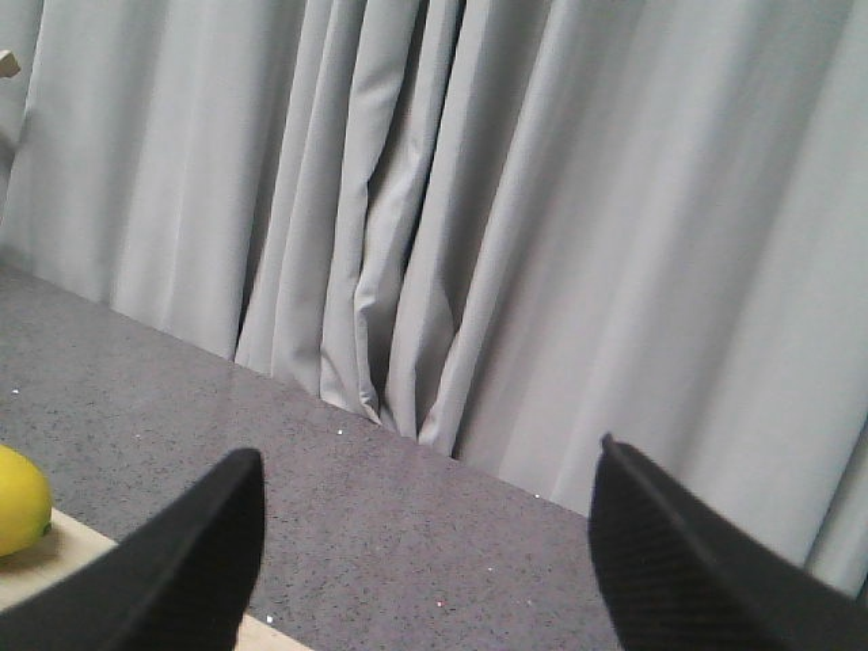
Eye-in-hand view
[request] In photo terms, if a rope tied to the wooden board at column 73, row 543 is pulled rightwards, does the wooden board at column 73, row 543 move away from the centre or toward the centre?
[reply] toward the centre
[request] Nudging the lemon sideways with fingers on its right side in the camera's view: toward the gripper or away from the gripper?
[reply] away from the gripper
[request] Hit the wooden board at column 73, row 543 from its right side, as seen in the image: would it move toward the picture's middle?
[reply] no
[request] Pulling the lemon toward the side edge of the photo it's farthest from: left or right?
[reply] right
